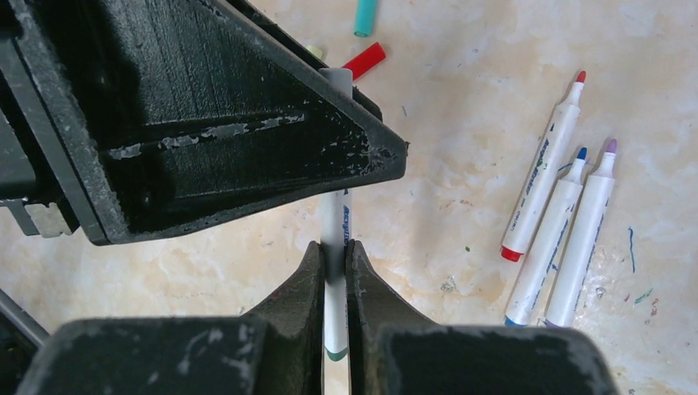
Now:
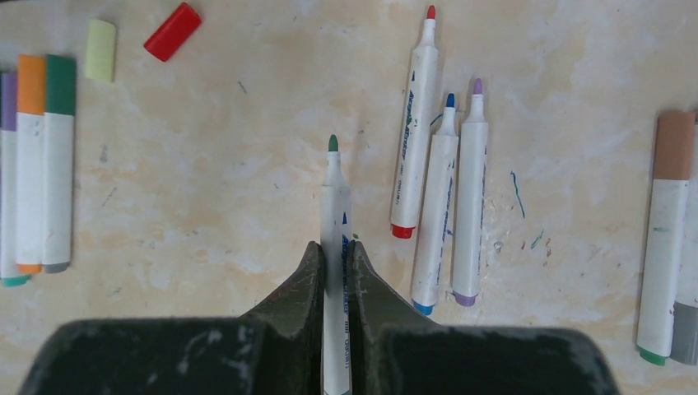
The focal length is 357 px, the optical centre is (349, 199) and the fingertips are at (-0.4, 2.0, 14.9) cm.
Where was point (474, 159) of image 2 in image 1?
[593, 208]
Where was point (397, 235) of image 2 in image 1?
[505, 257]
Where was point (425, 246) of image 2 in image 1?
[529, 272]
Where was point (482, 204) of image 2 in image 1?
[593, 249]
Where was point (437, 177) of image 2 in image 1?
[554, 216]
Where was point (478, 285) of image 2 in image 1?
[572, 321]
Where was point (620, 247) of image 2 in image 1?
out of view
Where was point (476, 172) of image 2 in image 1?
[593, 219]
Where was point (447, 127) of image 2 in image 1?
[573, 176]
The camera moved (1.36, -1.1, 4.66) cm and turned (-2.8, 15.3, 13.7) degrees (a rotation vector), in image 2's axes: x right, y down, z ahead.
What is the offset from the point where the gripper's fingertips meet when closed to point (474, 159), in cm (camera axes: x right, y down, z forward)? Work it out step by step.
Match in image 1: (593, 208)
Lens distortion: small
Without the rotation = (593, 208) rotated by (2.8, -15.3, -13.7) degrees = (468, 150)
Disparity in y = 150 - 159 = -9 px, too small to triangulate
Estimated depth ≈ 16.9 cm
Right of the camera = (x - centre x) * depth / focal length = (474 - 349) * 16.9 / 357 = 5.9 cm
Down from the camera = (y - centre y) * depth / focal length = (159 - 199) * 16.9 / 357 = -1.9 cm
From the fingertips = (right, down, depth) - fingertips = (5.9, -1.9, 16.9) - (-0.4, 2.0, 14.9) = (6.3, -3.9, 2.0) cm
Between the fingers? no
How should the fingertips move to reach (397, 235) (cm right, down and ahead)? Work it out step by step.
Match in image 1: (505, 257)
Lens distortion: small
Without the rotation = (505, 257) rotated by (2.8, -15.3, -13.7) degrees = (408, 211)
Disparity in y = 211 - 235 = -24 px
Pixels from centre = 211 - 199 = 12 px
Depth = (focal length * move down - pixels from centre * move ahead) / disparity = (357 * (-1.1) - 12 * 4.66) / (-24) = (-392.7 - 55.92) / (-24) = -448.62 / (-24) = 18.7 cm
Right of the camera = (x - centre x) * depth / focal length = (397 - 349) * 18.7 / 357 = 2.5 cm
Down from the camera = (y - centre y) * depth / focal length = (235 - 199) * 18.7 / 357 = 1.9 cm
From the fingertips = (right, down, depth) - fingertips = (2.5, 1.9, 18.7) - (-0.4, 2.0, 14.9) = (2.9, -0.1, 3.8) cm
Between the fingers? no
